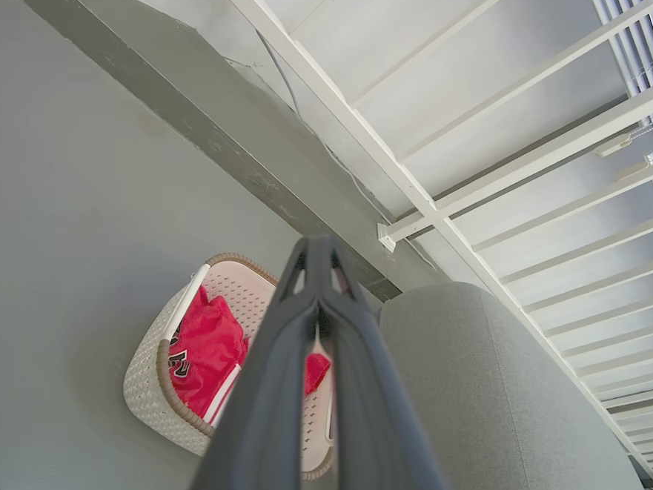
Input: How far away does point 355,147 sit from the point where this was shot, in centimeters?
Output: 109.8 cm
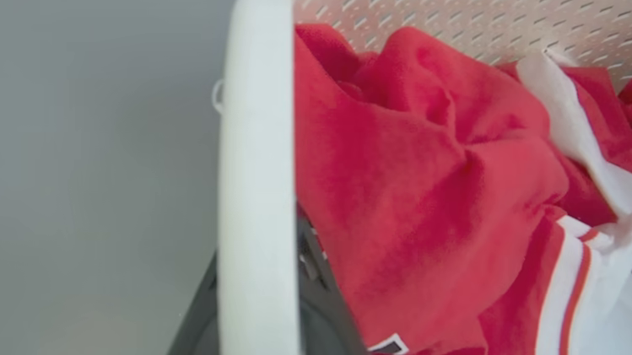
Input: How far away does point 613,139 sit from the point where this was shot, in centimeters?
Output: 23.1 cm
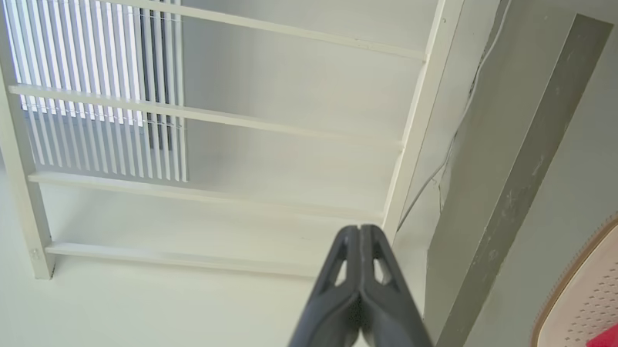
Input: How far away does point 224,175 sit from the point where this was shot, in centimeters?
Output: 113.6 cm
